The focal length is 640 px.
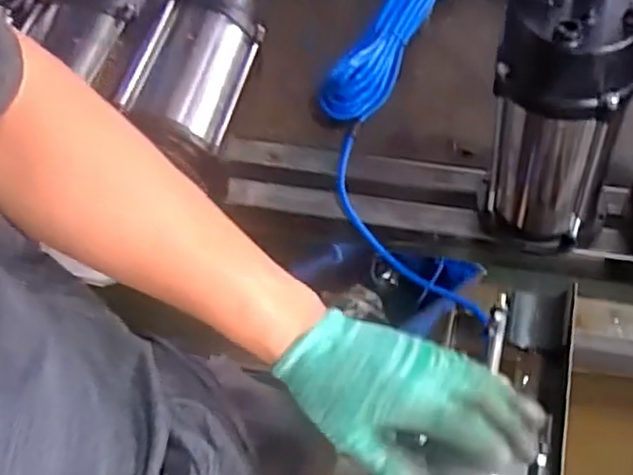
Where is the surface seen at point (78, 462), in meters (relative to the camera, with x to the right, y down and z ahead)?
(-0.111, 0.110, 0.324)

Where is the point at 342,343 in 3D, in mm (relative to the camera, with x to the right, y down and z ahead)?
(20, 73, 435)

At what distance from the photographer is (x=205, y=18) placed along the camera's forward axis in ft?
2.473

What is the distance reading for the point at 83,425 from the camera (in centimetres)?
33.6

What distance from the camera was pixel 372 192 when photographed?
0.757 metres

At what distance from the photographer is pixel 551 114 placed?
0.531 m

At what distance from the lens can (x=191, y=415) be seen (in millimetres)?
473

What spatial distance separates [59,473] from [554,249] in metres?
0.514

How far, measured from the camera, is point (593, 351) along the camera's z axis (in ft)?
2.083

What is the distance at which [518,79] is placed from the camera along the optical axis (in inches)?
21.22

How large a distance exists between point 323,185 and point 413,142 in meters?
0.124

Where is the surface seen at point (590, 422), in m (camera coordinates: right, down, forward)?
(0.344, 0.231, 0.739)

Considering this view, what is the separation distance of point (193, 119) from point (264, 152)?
0.114m

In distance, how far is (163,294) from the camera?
17.52 inches

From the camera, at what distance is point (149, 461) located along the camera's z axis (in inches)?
14.94
